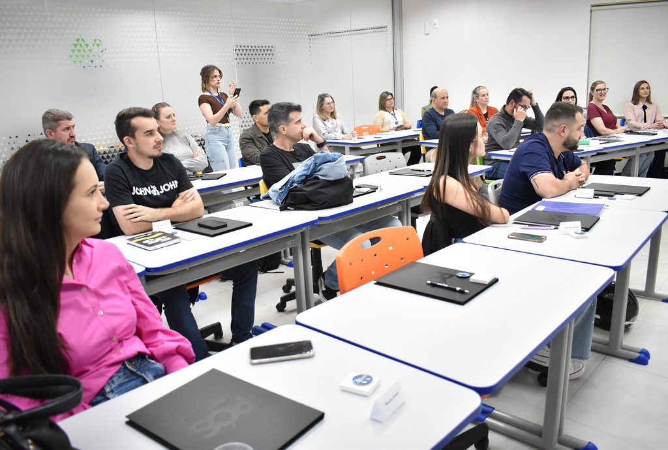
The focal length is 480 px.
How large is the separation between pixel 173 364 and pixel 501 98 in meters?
8.13

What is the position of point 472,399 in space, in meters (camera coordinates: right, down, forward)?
(0.29, 0.36, 1.00)

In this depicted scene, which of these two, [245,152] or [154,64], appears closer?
[245,152]

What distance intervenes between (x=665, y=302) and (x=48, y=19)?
608cm

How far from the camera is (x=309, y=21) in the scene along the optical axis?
7.75 metres

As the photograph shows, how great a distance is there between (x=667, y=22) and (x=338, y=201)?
6710mm

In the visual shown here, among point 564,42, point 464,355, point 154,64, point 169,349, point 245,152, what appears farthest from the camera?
point 564,42

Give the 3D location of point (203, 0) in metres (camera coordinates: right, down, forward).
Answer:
(-1.72, -2.96, 6.34)

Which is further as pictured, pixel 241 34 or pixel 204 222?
pixel 241 34

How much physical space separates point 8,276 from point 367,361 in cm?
86

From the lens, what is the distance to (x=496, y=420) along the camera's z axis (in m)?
1.96

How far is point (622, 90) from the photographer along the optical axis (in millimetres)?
7262

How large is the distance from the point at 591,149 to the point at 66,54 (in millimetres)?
5529

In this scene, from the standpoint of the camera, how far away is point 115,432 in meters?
0.97

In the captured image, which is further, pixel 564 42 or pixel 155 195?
pixel 564 42

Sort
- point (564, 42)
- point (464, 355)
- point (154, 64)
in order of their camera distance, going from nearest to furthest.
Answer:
point (464, 355) < point (154, 64) < point (564, 42)

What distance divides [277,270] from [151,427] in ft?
10.0

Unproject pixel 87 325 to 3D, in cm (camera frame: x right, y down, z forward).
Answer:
(-65, 27, 127)

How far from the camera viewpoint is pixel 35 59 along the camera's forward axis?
5.00 meters

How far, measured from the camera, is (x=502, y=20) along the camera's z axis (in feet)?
26.7

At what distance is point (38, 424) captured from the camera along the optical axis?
2.30ft

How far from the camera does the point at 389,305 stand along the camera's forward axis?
1.47 metres

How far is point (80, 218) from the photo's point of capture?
1235 millimetres
